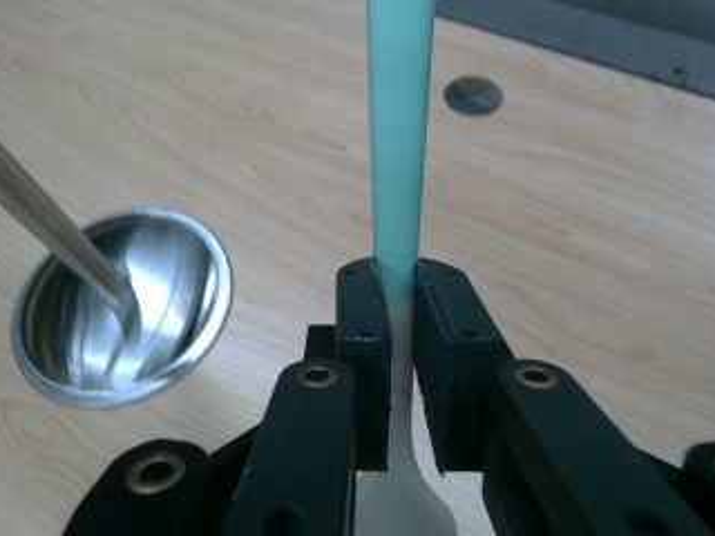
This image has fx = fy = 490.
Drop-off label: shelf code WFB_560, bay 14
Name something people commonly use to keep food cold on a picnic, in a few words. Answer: A cooler with ice packs
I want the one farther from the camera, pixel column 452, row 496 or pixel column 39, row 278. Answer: Pixel column 39, row 278 is deeper.
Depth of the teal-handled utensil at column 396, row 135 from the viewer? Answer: 0.085 metres from the camera.
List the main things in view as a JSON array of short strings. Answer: ["utensil with a teal handle and pale lower end", "black gripper jaws", "shiny round metal bowl shape with a metal rod-like handle", "light wood-grain surface", "round hole in the surface", "grey edge at the top right"]
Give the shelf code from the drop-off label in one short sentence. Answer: The shelf code is WFB_560.
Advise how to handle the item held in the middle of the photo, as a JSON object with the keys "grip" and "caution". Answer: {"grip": "hold it firmly by its long shaft from both sides", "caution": "keep it from twisting or slipping, and avoid knocking it into nearby things"}
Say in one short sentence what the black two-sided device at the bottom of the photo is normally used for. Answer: It is normally used for grasping and holding objects.
